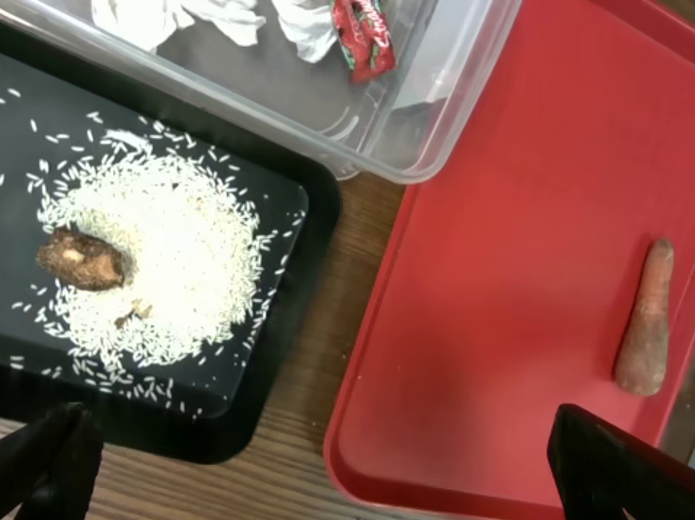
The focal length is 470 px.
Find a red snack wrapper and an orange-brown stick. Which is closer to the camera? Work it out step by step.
Red snack wrapper: at (358, 48), depth ~ 26.1 cm
Orange-brown stick: at (639, 365), depth ~ 37.0 cm
Depths: 26.1 < 37.0
Answer: red snack wrapper
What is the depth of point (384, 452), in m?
0.35
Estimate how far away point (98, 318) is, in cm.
27.9
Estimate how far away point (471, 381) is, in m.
0.36
